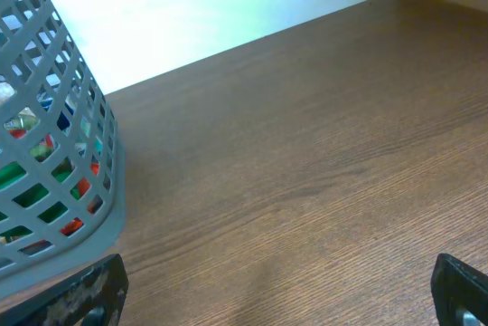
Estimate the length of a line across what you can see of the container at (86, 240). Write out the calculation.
Actual size: about 26.2 cm
Opposite edges: (60, 18), (60, 274)
Size in the image = 274 - 18 = 256 px
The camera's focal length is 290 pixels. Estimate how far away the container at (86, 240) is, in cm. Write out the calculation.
Depth = focal length * actual size / size in the image = 290 * 26.2 / 256 = 29.7 cm
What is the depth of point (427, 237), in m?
0.237
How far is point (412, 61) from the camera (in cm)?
43.1
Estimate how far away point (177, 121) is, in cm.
43.3
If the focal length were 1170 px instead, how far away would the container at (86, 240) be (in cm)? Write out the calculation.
Depth = focal length * actual size / size in the image = 1170 * 26.2 / 256 = 119.7 cm
